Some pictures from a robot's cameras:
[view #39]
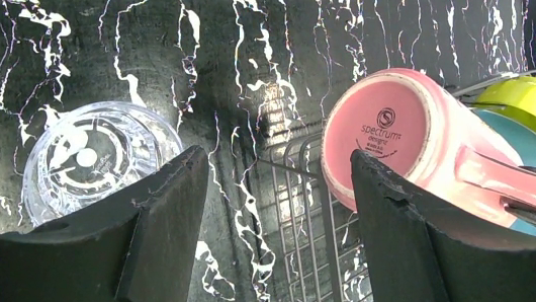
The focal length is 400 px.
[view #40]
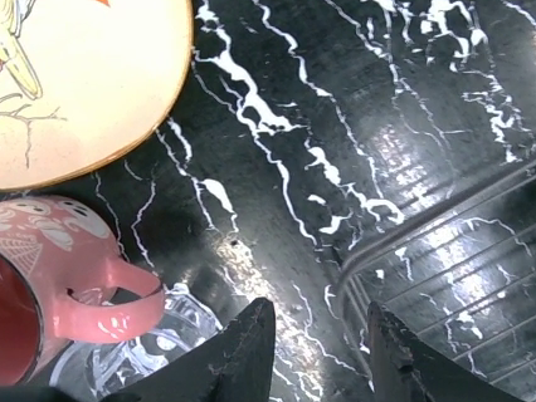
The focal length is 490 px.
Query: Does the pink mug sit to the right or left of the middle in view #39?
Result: right
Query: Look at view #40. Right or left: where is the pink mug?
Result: left
